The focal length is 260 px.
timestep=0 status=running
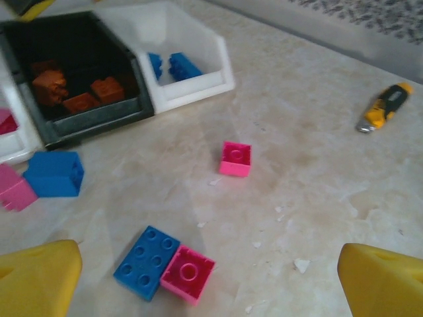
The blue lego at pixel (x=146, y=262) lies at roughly 20.0 centimetres from the camera.
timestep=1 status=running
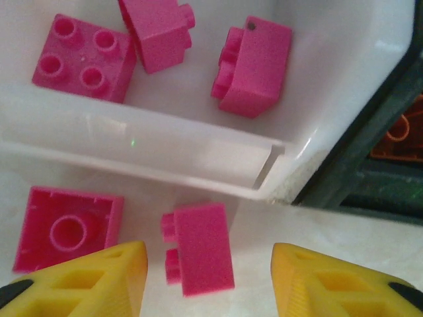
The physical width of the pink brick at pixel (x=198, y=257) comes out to 2.5 centimetres.
